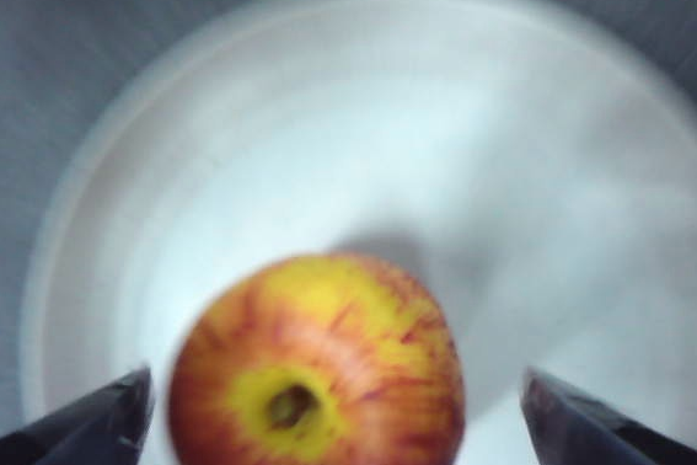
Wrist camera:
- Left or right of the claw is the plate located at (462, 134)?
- To line up with the plate, the gripper must shift right.
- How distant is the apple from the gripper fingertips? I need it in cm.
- The distance separating the apple from the fingertips is 2.5 centimetres.
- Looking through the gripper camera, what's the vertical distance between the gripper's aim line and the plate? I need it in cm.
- Viewed through the wrist-mounted camera, the plate is displaced vertically from the gripper's boresight by 5.2 centimetres up.
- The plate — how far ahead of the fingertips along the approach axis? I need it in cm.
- Depth-wise, along the approach, the plate lies in front of the fingers by 5.3 centimetres.
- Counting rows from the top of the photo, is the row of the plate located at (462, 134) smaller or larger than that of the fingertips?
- The row number is smaller for the plate located at (462, 134).
